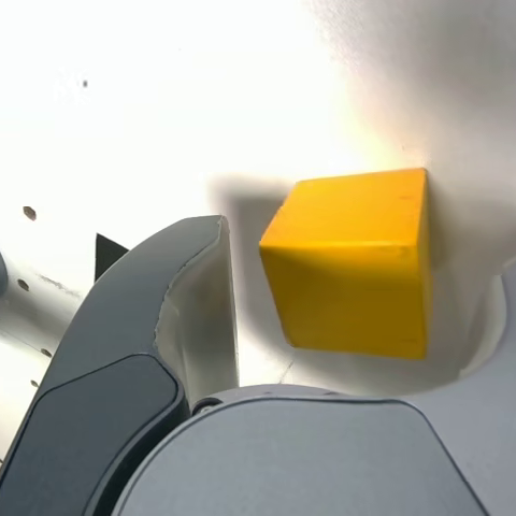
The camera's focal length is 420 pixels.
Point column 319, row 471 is 4.0 in above the work surface.
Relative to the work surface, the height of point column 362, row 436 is 3.8 in.
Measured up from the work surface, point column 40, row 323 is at 0.0 in.
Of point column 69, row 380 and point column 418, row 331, point column 69, row 380 is higher.
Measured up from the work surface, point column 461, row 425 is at 3.5 in.
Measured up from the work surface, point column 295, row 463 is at 4.0 in.
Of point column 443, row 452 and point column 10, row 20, point column 443, row 452 is higher.
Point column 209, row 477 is 4.2 in above the work surface.
